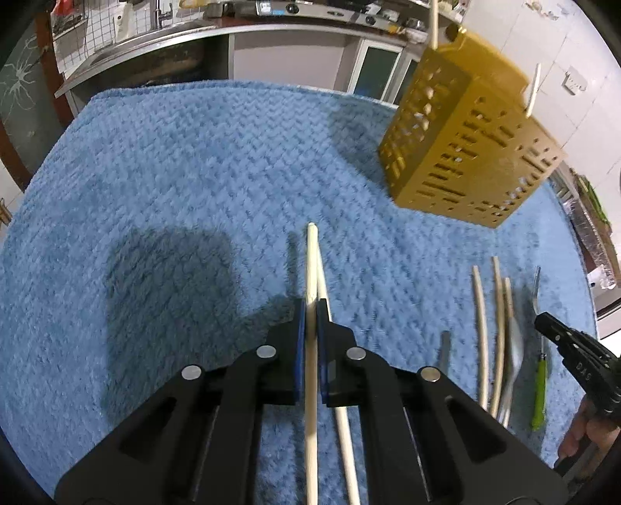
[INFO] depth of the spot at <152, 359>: 10.7 cm
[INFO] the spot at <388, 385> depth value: 6.1 cm
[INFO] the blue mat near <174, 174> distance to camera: 17.0 cm
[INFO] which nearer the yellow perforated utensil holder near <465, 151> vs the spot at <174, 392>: The spot at <174, 392>
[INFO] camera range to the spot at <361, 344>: 13.5 cm
